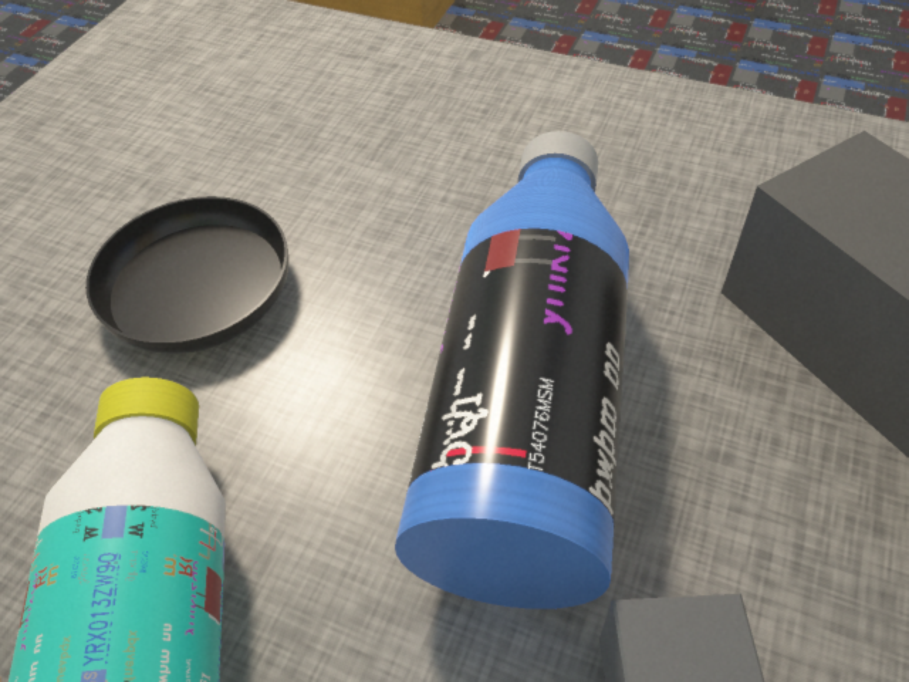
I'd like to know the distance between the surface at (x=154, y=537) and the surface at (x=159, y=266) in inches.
6
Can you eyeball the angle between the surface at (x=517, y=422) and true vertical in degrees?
90
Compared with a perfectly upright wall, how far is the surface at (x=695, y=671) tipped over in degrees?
90
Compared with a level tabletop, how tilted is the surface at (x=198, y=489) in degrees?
60
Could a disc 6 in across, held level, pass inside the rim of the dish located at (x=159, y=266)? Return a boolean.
False
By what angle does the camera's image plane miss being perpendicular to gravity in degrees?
38
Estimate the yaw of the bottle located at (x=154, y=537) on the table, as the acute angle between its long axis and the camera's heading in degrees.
5
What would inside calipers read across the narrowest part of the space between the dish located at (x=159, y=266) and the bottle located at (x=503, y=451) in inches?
3
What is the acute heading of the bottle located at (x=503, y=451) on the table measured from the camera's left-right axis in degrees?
80
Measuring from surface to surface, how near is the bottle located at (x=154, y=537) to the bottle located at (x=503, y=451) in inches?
2
